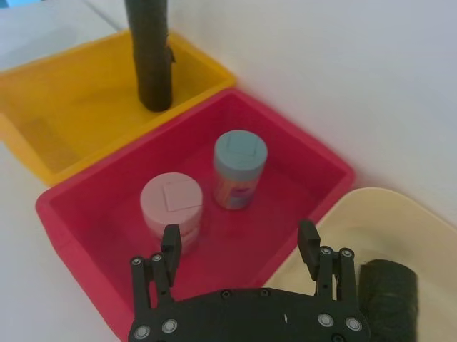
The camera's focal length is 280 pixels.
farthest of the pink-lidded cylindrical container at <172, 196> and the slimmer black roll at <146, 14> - The slimmer black roll
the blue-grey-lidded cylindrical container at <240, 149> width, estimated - 4.5 cm
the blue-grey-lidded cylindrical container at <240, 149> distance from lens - 26.0 cm
